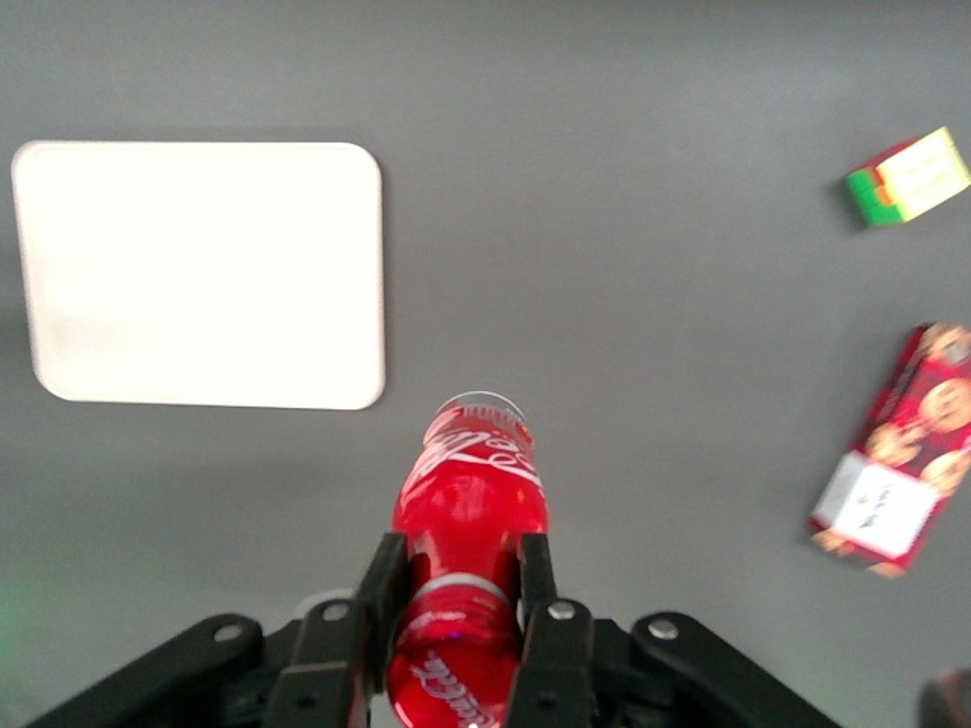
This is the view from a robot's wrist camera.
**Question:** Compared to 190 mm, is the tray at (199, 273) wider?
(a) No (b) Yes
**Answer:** b

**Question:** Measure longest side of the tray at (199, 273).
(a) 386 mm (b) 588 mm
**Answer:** a

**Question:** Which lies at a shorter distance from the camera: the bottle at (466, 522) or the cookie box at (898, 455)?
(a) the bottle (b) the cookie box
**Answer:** a

